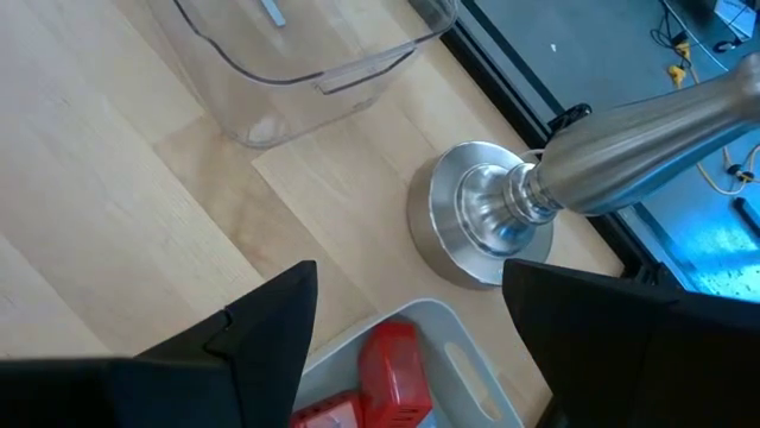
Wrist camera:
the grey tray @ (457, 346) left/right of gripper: right
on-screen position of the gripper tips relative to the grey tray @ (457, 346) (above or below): above
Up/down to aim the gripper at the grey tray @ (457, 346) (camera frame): down
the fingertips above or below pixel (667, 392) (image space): above
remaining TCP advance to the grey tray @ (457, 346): 103 mm
